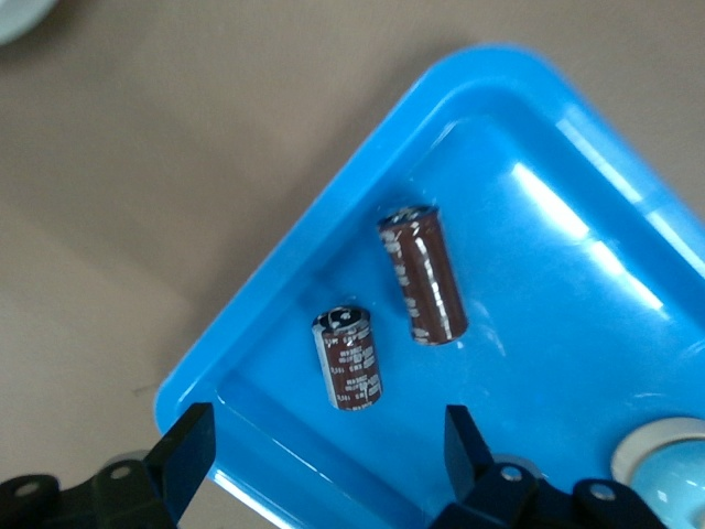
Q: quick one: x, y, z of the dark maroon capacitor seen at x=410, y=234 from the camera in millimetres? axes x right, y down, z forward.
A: (23, -15, 179)
